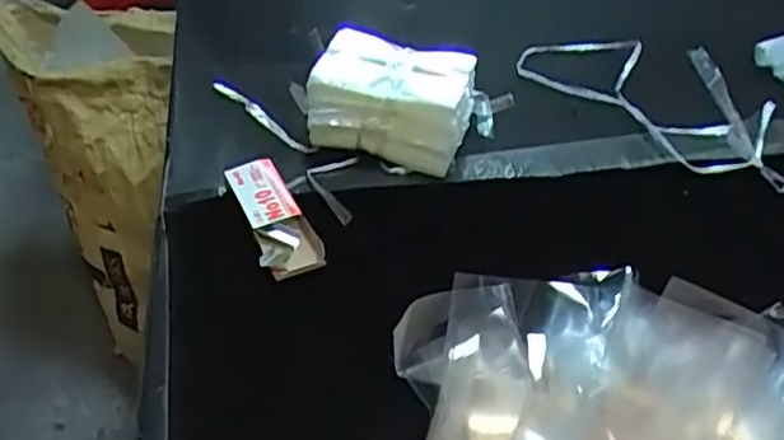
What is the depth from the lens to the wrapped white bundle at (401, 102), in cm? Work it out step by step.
Edge pixels: (305, 85), (469, 120)
Actual size across the view: about 11.0 cm
Size in the image = sqrt((469 - 305)^2 + (120 - 85)^2) = 168 px
Focal length: about 730 px
Depth = focal length * actual size / size in the image = 730 * 11.0 / 168 = 47.8 cm
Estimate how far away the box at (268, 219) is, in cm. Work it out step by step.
Edge pixels: (253, 160), (299, 274)
Actual size across the view: about 7.1 cm
Size in the image = sqrt((299 - 253)^2 + (274 - 160)^2) = 123 px
Depth = focal length * actual size / size in the image = 730 * 7.1 / 123 = 42.1 cm
